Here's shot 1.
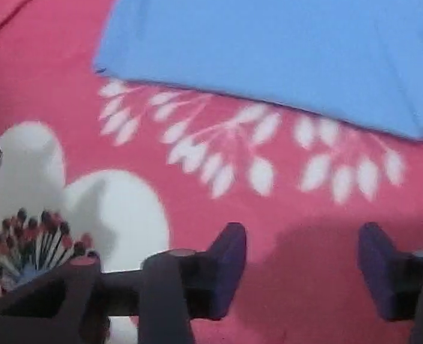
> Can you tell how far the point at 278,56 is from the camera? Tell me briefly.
Looks like 27.8 centimeters.
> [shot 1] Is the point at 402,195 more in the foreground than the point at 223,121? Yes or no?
Yes.
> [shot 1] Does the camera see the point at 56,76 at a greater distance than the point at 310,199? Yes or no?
Yes.
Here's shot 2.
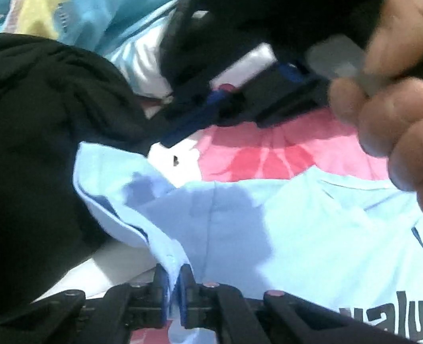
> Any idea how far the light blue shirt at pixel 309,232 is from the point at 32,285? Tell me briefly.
About 26.2 centimeters, straight-line.
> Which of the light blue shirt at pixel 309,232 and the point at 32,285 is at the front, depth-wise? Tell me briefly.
Closer: the point at 32,285
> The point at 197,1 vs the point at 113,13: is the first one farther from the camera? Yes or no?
No.
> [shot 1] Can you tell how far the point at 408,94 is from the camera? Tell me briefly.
The point at 408,94 sits about 23.8 centimeters away.
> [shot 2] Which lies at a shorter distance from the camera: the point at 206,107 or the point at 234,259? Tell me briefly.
It's the point at 206,107.
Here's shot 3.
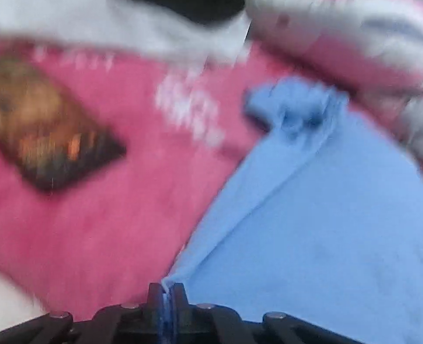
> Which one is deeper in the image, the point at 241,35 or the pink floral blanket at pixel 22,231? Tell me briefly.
My answer is the point at 241,35.
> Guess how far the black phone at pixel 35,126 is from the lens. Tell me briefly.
I'd say 19.2 centimeters.
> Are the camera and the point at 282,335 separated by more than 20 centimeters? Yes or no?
No.
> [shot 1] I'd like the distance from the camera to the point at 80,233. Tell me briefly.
33.2 centimeters from the camera.
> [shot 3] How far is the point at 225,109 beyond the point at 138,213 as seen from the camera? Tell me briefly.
By about 15.3 centimeters.
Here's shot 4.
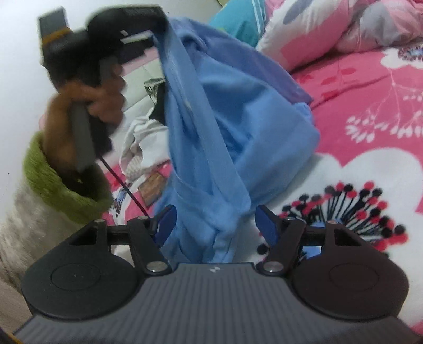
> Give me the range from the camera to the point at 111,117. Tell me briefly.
About 18.0 centimeters.
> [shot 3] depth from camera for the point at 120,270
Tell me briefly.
About 16.2 centimeters from the camera.
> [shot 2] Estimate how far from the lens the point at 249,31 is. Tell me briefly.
Maybe 12.1 centimeters.
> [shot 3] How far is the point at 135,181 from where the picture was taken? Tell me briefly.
The camera is 20.6 centimeters from the point at 135,181.
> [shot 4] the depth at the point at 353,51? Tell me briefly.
The point at 353,51 sits about 38.4 centimeters away.
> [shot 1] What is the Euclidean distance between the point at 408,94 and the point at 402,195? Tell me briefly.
approx 6.0 centimeters
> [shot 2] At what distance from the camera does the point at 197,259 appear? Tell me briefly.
Close to 26.4 centimeters.
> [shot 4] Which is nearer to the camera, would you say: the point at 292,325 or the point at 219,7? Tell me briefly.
Going with the point at 292,325.
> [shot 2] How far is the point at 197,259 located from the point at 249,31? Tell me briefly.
Straight line: 20.4 centimeters.
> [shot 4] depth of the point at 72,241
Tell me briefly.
Its depth is about 6.4 centimeters.
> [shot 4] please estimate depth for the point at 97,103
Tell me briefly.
Depth: 16.2 centimeters.
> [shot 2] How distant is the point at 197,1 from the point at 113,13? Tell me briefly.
The distance is about 31.3 centimeters.
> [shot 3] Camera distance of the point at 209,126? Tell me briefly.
Its depth is about 29.6 centimeters.
